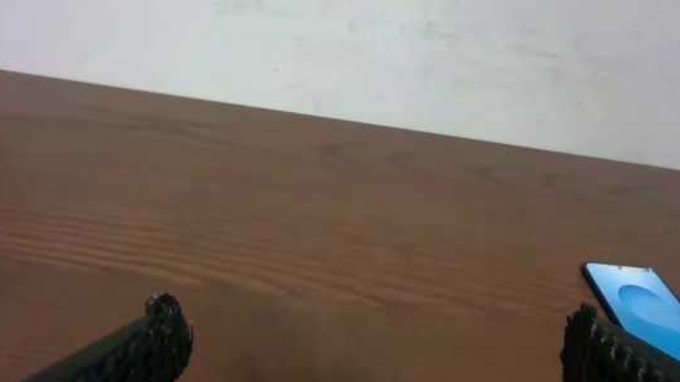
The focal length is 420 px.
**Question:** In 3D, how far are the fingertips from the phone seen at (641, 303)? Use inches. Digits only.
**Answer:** 14.1

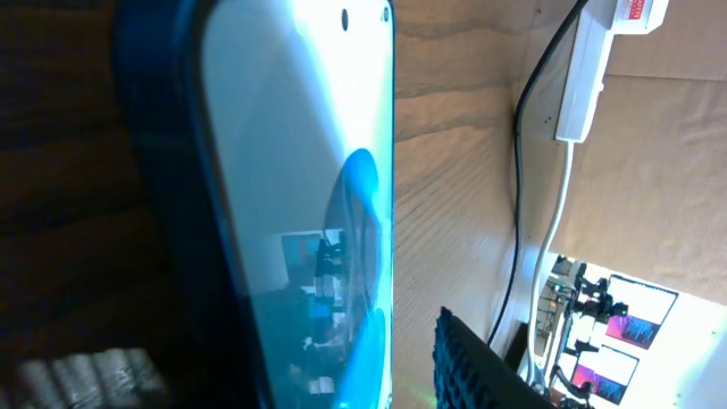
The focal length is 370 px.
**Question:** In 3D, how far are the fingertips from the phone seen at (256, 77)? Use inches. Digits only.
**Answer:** 2.6

